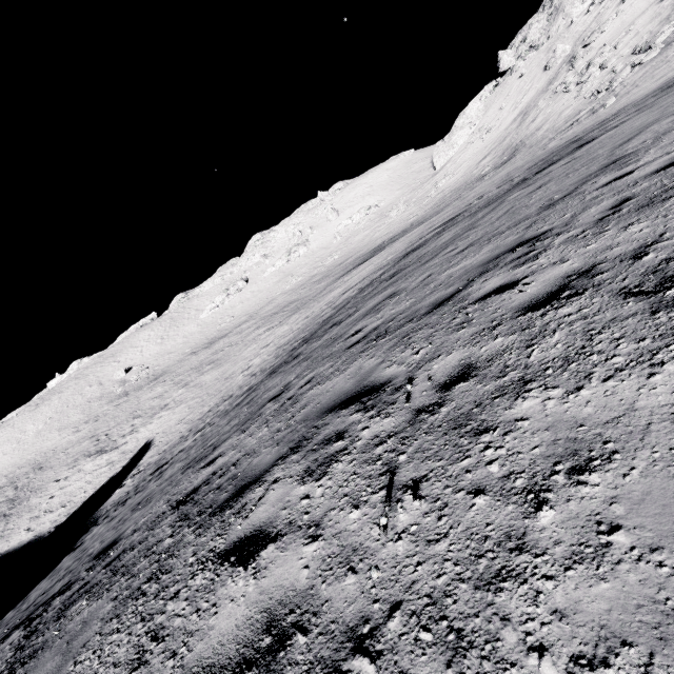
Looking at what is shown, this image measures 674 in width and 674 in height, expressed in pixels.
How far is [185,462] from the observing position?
10227 mm

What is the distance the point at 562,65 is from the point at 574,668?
194ft

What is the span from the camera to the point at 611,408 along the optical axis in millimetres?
1887

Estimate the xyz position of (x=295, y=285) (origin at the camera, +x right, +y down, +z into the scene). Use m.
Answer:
(-7.25, -8.90, 58.75)

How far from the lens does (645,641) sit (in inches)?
42.5

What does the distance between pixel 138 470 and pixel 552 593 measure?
28.5m

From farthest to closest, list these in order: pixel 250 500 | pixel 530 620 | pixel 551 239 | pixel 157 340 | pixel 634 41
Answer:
1. pixel 157 340
2. pixel 634 41
3. pixel 551 239
4. pixel 250 500
5. pixel 530 620

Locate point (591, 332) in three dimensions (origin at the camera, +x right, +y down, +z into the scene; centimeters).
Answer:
(192, -4, 255)

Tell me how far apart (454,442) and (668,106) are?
1496 cm

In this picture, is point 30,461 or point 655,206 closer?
point 655,206

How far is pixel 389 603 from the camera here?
1682mm

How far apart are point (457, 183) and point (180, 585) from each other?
5295 cm

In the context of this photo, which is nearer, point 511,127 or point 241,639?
point 241,639

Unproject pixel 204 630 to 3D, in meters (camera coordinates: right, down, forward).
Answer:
(-0.89, 1.98, 2.28)

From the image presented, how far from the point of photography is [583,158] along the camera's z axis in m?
10.6

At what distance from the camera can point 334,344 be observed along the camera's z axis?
8.57 metres

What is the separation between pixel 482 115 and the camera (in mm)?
57031

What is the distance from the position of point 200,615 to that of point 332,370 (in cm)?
422

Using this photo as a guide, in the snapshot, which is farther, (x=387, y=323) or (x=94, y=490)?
(x=94, y=490)

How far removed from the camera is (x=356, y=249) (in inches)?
2195

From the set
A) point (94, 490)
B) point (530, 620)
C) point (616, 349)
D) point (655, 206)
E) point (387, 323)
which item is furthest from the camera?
point (94, 490)

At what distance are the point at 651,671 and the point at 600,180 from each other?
828cm

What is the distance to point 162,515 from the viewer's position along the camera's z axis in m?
5.56
